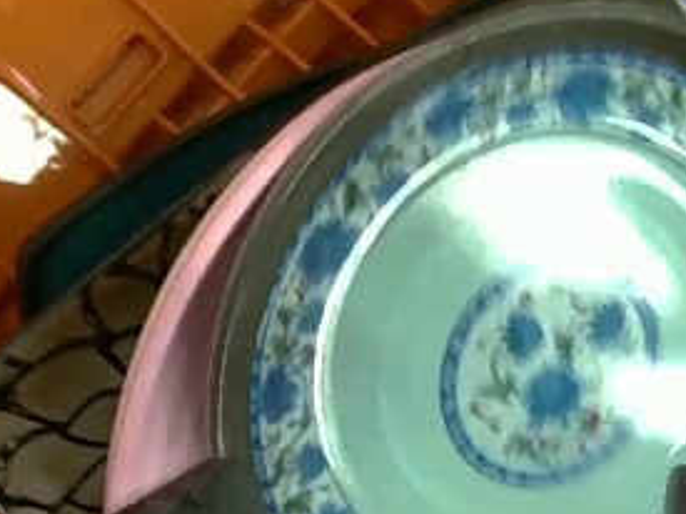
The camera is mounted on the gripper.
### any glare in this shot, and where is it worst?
Yes, strong glare on the top plate.

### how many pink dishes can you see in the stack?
There is one pink dish.

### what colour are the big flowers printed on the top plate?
The big flowers are blue.

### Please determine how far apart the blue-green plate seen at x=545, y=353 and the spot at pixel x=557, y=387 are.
~0.8 centimeters

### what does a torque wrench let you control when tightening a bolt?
How much torque is applied.

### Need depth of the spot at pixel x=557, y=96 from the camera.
~18.5 centimeters

